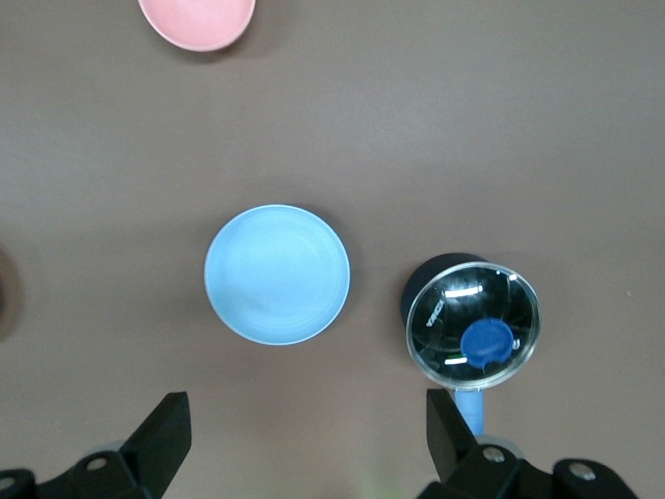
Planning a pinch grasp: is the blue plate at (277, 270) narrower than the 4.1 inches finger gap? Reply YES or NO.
NO.
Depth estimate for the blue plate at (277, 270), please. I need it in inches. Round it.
Approx. 23 inches.
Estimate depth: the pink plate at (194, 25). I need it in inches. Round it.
Approx. 20 inches.
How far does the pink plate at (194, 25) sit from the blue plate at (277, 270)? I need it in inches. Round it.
Approx. 13 inches.
